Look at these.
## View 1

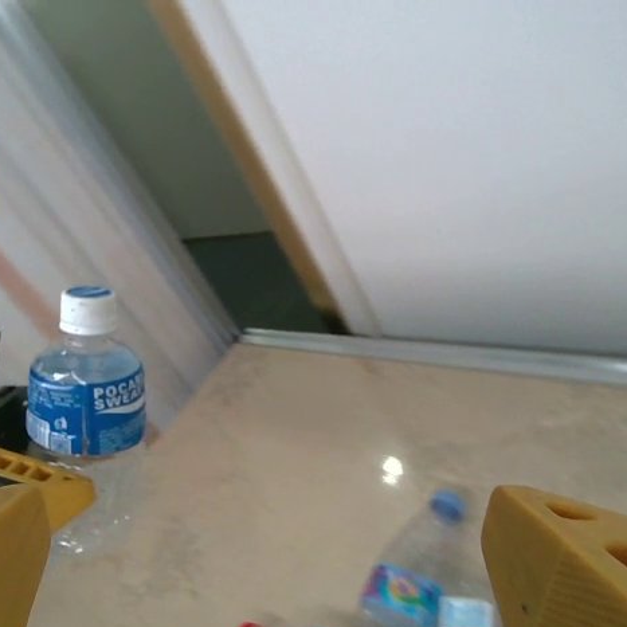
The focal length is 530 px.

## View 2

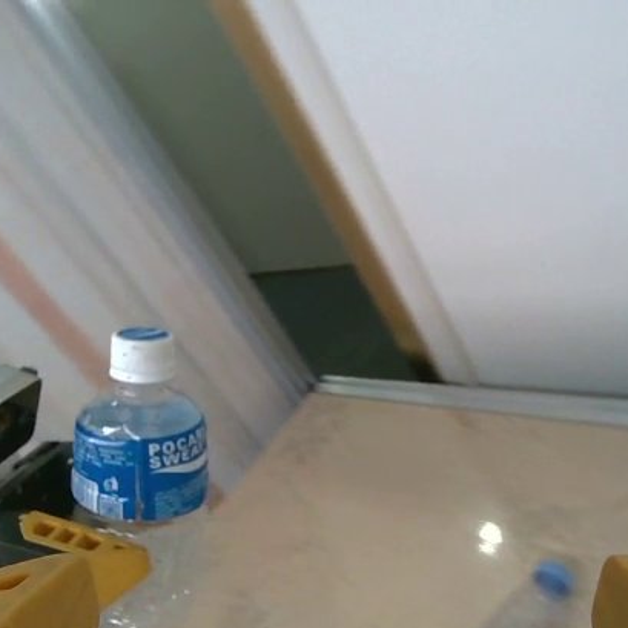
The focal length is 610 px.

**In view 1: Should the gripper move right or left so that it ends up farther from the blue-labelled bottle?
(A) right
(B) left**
(A)

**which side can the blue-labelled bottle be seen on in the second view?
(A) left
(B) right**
(A)

